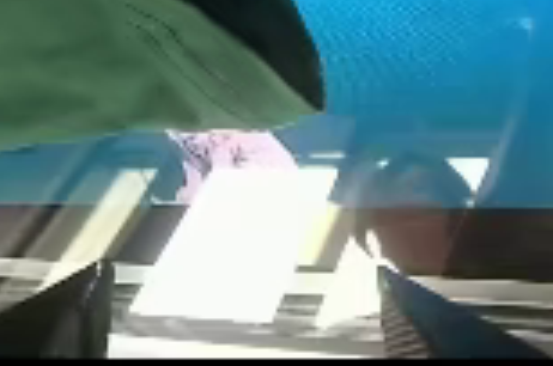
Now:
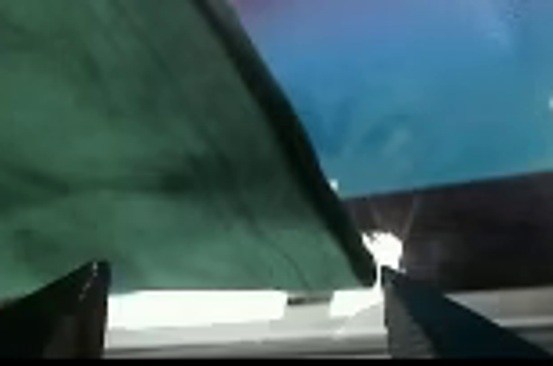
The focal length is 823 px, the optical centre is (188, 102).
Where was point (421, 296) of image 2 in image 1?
on the gripper
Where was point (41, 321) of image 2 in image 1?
on the gripper
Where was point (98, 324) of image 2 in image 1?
on the gripper
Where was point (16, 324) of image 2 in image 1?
on the gripper
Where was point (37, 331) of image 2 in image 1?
on the gripper
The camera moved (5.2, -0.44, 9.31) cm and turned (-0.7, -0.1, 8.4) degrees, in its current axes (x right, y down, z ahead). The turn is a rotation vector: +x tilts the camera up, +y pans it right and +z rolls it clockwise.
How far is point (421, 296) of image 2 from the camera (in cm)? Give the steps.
In image 1: it moves with the camera, so can't triangulate
Estimated depth: about 14.1 cm
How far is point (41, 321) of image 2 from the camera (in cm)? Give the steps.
In image 1: it moves with the camera, so can't triangulate
Estimated depth: about 13.0 cm
